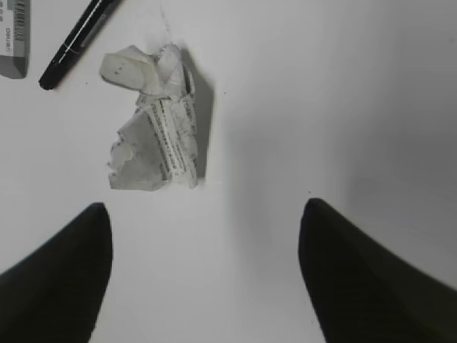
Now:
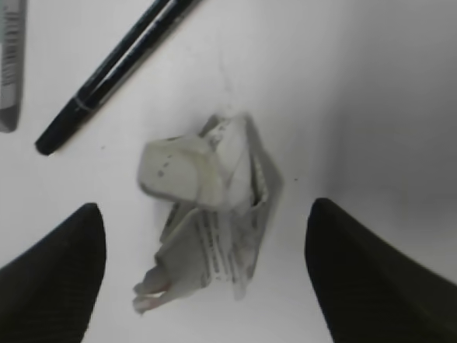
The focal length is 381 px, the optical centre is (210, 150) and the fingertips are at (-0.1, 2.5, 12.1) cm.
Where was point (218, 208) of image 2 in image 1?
[158, 97]
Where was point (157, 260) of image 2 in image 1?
[120, 135]
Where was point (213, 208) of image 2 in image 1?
[154, 96]
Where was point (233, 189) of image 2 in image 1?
[169, 84]
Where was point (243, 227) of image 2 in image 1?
[180, 115]
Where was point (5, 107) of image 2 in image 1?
[17, 56]
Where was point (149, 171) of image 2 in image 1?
[108, 70]
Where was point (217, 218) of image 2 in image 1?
[164, 114]
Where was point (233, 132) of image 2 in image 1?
[169, 52]
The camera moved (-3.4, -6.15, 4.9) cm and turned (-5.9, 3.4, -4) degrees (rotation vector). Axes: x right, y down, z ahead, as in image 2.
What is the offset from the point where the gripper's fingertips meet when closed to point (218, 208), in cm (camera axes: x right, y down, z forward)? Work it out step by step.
Match in image 1: (158, 97)
Lens distortion: small
Corrected for the turn = (158, 97) rotated by (5.9, -3.4, 4) degrees = (139, 51)
Shift in y = 51 - 208 = -157 px
Pixels from centre = 51 - 150 = -99 px
Depth = (focal length · move down - pixels from centre · move ahead) / shift = (381 · (-6.15) - (-99) · 4.9) / (-157) = (-2343.15 - (-485.1)) / (-157) = -1858.05 / (-157) = 11.8 cm
Right of the camera = (x - centre x) · depth / focal length = (218 - 210) · 11.8 / 381 = 0.2 cm
Down from the camera = (y - centre y) · depth / focal length = (208 - 150) · 11.8 / 381 = 1.8 cm
Offset = (right, down, depth) - fingertips = (0.2, 1.8, 11.8) - (-0.1, 2.5, 12.1) = (0.3, -0.7, -0.3) cm
Would the fingertips close on that exact spot? yes
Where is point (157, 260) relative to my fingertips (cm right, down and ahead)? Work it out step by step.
Match in image 1: (120, 135)
Lens distortion: small
Corrected for the turn = (120, 135) rotated by (5.9, -3.4, 4) degrees = (97, 88)
Shift in y = 88 - 260 = -172 px
Pixels from centre = 88 - 150 = -62 px
Depth = (focal length · move down - pixels from centre · move ahead) / shift = (381 · (-6.15) - (-62) · 4.9) / (-172) = (-2343.15 - (-303.8)) / (-172) = -2039.35 / (-172) = 11.9 cm
Right of the camera = (x - centre x) · depth / focal length = (157 - 210) · 11.9 / 381 = -1.7 cm
Down from the camera = (y - centre y) · depth / focal length = (260 - 150) · 11.9 / 381 = 3.4 cm
Offset = (right, down, depth) - fingertips = (-1.7, 3.4, 11.9) - (-0.1, 2.5, 12.1) = (-1.6, 0.9, -0.2) cm
Would the fingertips close on that exact spot? yes
